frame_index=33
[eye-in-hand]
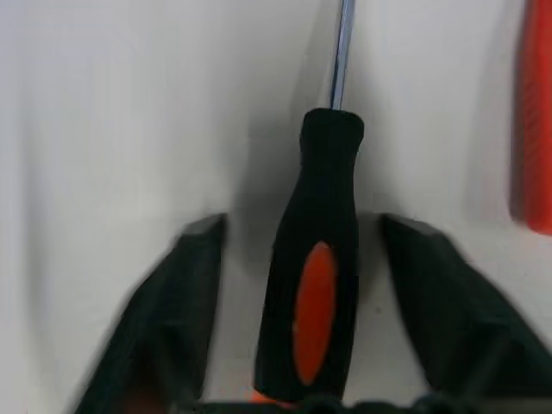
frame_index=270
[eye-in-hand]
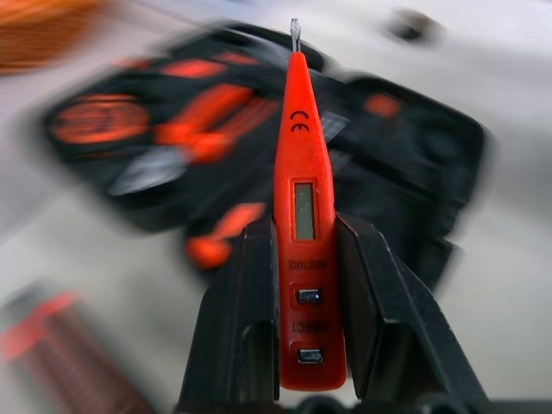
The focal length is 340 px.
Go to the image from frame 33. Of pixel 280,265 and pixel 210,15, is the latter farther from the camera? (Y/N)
Y
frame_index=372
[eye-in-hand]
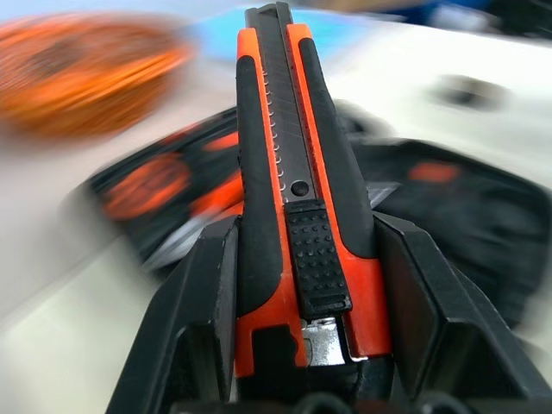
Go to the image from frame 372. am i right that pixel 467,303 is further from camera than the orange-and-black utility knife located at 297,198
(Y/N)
N
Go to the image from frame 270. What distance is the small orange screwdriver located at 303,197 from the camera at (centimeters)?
9.1
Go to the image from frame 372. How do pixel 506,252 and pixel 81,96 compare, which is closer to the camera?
pixel 506,252
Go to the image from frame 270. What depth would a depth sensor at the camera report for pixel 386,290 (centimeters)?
6.3
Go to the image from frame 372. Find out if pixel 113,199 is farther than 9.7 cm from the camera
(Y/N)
Y
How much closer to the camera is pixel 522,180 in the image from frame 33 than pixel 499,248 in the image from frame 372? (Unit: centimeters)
11.4
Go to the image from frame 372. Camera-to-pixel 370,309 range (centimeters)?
7.7
